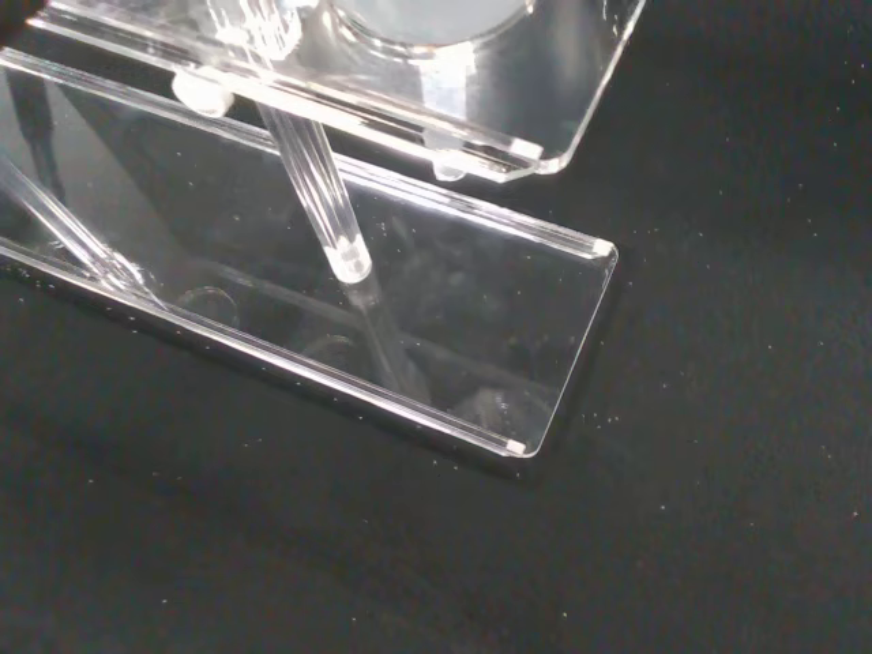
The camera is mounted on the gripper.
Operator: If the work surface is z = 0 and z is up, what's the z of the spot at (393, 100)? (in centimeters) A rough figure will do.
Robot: 18 centimetres
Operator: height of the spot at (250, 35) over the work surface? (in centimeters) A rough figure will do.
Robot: 17 centimetres
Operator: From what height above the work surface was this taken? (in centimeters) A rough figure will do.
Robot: 30 centimetres
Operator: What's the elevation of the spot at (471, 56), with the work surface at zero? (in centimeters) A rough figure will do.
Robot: 18 centimetres
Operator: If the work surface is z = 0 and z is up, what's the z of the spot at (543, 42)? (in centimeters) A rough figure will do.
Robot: 18 centimetres
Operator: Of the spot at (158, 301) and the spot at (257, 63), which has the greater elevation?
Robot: the spot at (257, 63)
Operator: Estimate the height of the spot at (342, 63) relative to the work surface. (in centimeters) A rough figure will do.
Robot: 18 centimetres
